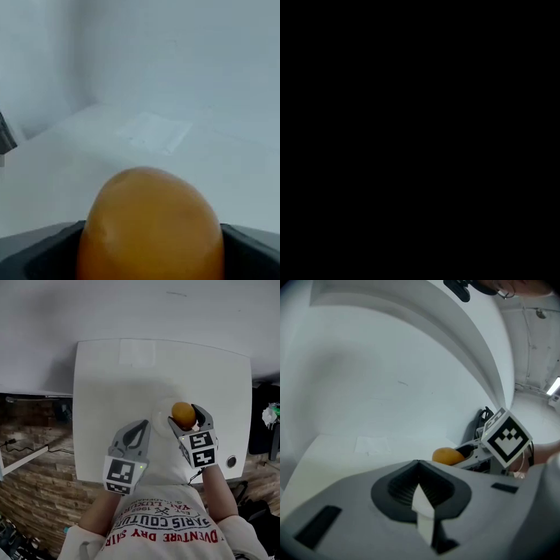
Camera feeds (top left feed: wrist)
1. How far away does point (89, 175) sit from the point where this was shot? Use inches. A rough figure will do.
Around 11 inches.
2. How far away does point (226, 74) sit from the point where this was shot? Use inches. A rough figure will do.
Around 10 inches.
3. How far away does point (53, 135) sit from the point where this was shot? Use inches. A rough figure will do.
Around 16 inches.
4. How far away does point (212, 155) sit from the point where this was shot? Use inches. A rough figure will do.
Around 11 inches.
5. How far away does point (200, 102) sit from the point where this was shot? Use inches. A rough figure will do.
Around 13 inches.
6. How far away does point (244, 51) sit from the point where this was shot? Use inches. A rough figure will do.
Around 9 inches.
